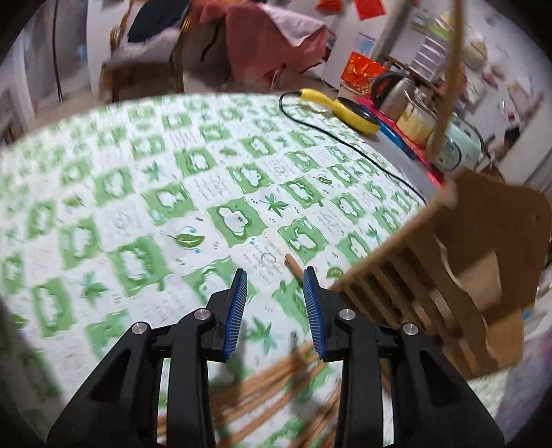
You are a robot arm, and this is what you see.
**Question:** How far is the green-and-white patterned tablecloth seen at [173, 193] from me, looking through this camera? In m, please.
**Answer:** 0.188

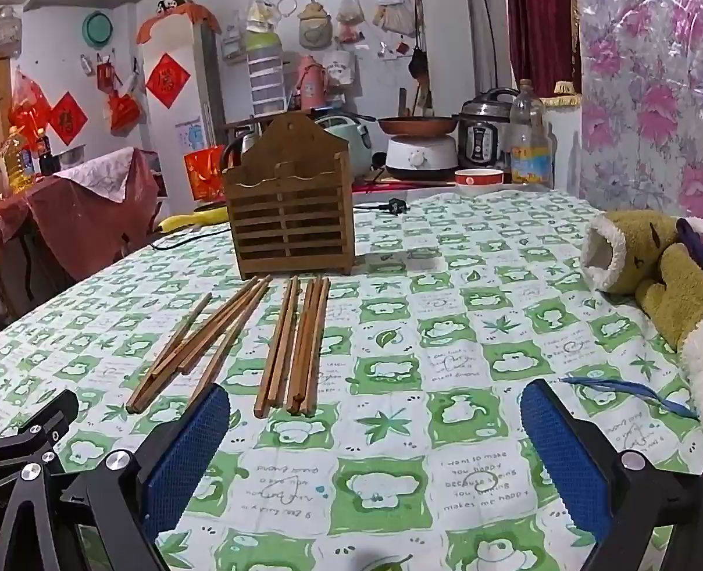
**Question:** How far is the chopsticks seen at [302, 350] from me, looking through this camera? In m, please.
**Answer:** 0.267

